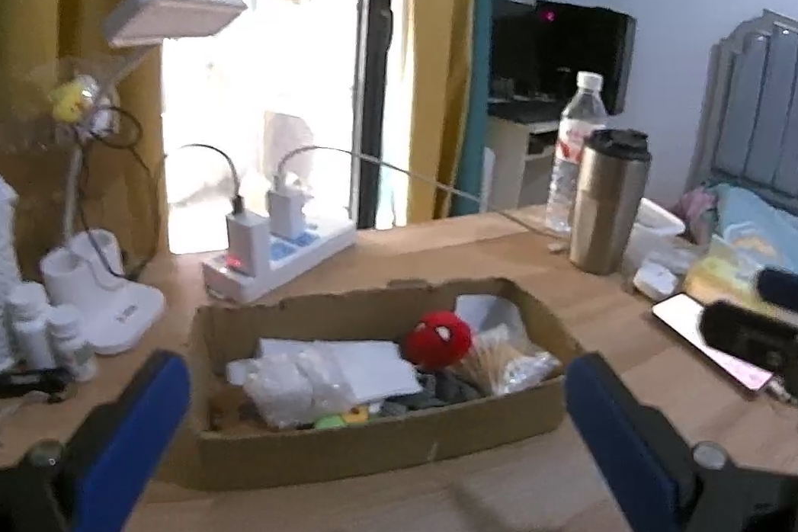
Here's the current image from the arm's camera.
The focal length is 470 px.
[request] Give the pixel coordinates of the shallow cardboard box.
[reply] <370, 440>
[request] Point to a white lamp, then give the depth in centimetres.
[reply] <103, 283>, 38 cm
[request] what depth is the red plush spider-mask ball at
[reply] 32 cm
